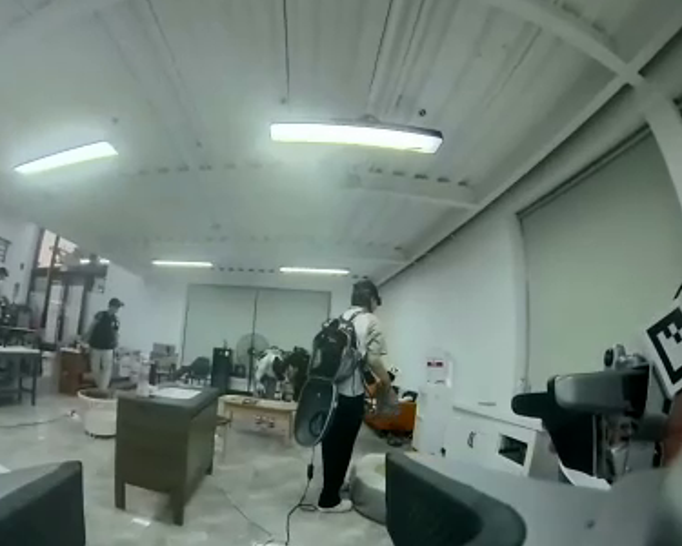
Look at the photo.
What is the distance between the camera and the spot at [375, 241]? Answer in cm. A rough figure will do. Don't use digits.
Four hundred fifty-two centimetres.
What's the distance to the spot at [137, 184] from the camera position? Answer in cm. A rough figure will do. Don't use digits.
Two hundred fifty-six centimetres.
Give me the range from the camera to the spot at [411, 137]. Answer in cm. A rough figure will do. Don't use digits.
One hundred ninety-one centimetres.
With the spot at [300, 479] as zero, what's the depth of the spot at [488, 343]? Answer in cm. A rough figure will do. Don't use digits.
One hundred five centimetres.
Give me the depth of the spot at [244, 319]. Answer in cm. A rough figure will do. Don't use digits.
Four hundred forty-eight centimetres.
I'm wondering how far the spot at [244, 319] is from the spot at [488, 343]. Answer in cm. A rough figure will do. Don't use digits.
Three hundred fifty-eight centimetres.
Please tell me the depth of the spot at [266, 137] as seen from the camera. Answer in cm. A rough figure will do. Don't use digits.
Two hundred twenty-five centimetres.
